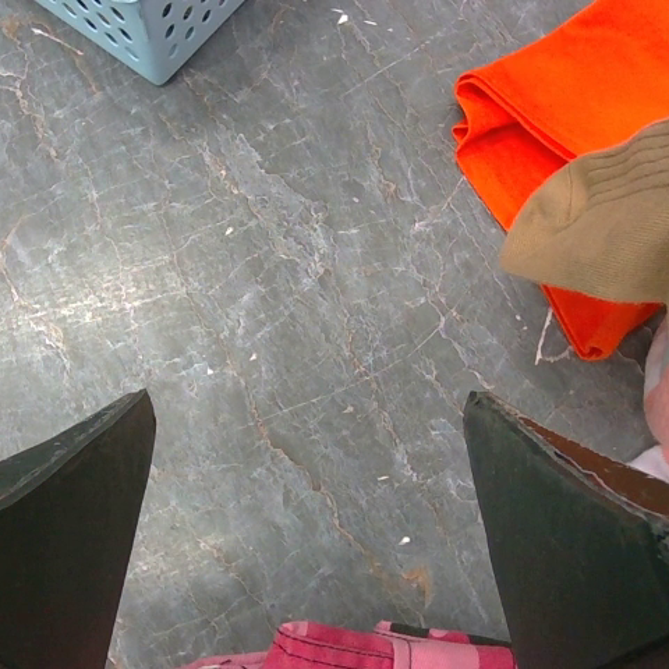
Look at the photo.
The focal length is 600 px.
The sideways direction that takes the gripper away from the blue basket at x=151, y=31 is right.
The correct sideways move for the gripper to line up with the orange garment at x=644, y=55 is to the right.
